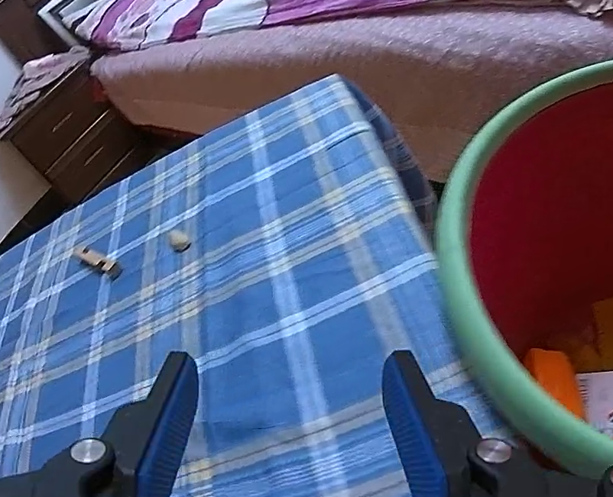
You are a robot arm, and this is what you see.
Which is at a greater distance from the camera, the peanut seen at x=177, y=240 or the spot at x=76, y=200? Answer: spot at x=76, y=200
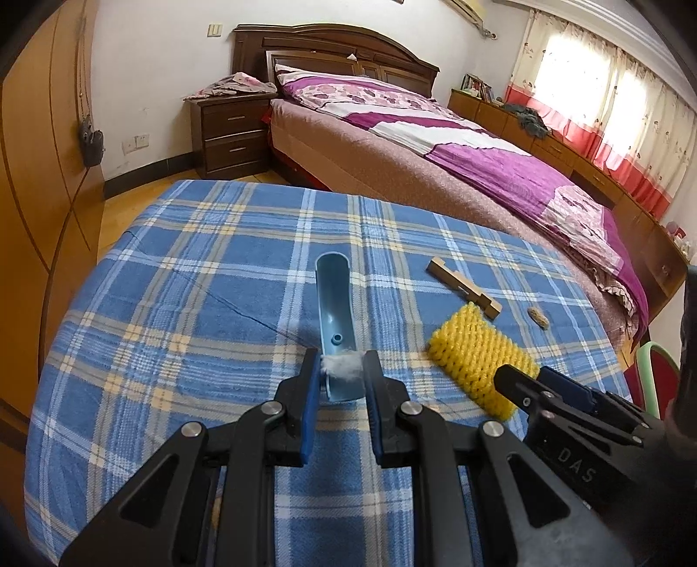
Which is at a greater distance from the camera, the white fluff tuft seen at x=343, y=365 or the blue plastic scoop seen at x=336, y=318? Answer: blue plastic scoop
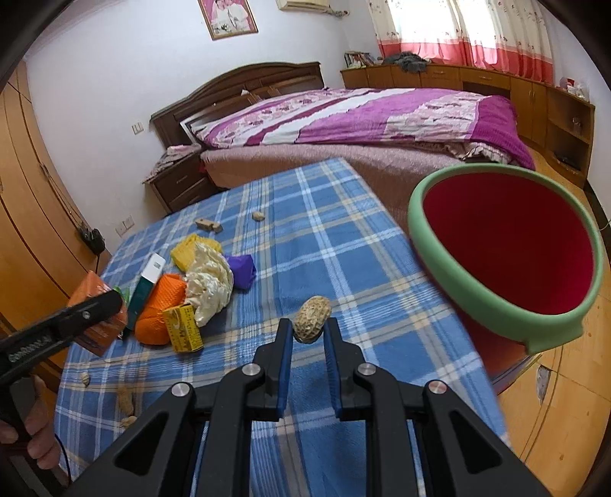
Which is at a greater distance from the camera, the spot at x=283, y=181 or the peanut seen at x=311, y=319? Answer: spot at x=283, y=181
